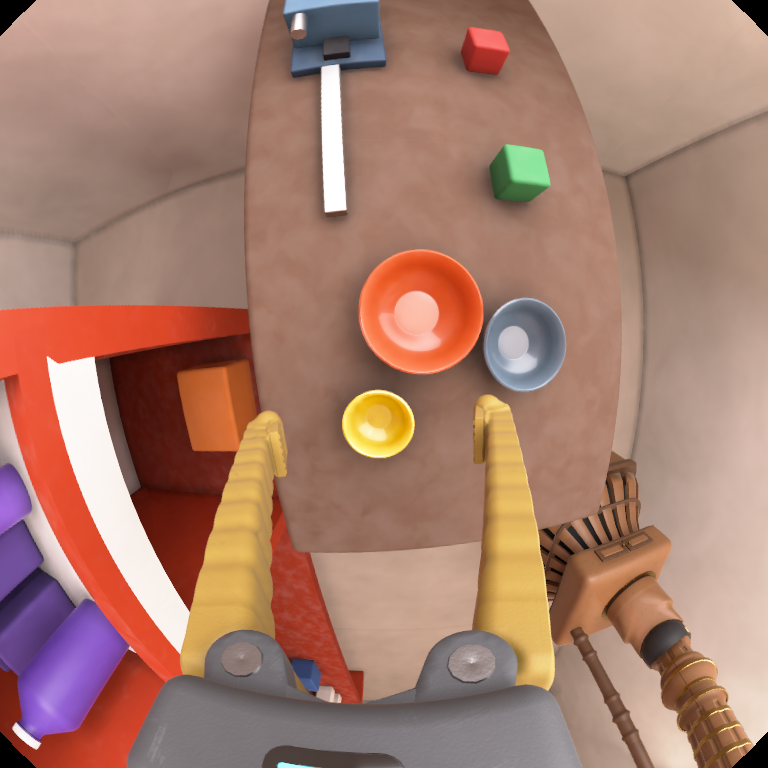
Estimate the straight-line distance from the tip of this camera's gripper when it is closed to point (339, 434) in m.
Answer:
0.15

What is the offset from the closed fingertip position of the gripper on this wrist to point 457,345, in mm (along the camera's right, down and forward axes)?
(80, -73, 81)

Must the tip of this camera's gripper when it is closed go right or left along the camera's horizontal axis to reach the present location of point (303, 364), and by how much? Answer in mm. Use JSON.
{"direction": "left", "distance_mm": 89}

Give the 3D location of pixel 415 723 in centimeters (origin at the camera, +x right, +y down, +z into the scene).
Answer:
(0.4, 4.8, 2.5)

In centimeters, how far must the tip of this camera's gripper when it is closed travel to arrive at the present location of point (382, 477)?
17.1

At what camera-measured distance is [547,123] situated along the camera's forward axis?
0.929 feet

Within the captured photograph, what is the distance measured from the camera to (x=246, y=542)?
0.09m

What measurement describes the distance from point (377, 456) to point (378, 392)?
7.2 cm

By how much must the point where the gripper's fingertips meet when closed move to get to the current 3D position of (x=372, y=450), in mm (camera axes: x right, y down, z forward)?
(-8, 40, 109)

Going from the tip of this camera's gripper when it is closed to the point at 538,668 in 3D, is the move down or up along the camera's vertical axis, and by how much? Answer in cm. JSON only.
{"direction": "down", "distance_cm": 2.3}

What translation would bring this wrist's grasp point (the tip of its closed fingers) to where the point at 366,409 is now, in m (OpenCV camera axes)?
(-0.016, -0.005, 0.123)

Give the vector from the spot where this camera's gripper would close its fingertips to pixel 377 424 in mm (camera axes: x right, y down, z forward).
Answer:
(-3, 13, 128)

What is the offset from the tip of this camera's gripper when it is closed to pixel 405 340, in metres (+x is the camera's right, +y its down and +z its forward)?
(0.028, -0.081, 0.104)

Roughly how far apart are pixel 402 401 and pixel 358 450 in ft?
0.24

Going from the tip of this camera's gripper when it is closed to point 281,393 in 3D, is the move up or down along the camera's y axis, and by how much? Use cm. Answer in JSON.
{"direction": "up", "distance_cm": 2.2}

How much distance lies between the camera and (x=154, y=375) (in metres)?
0.83

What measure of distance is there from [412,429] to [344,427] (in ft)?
0.24

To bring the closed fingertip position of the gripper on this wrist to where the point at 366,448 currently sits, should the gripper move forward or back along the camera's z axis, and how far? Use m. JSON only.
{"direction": "forward", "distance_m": 0.108}

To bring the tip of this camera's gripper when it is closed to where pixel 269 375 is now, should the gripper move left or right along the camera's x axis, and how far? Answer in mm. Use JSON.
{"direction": "left", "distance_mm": 132}

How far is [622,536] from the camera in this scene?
0.68 m
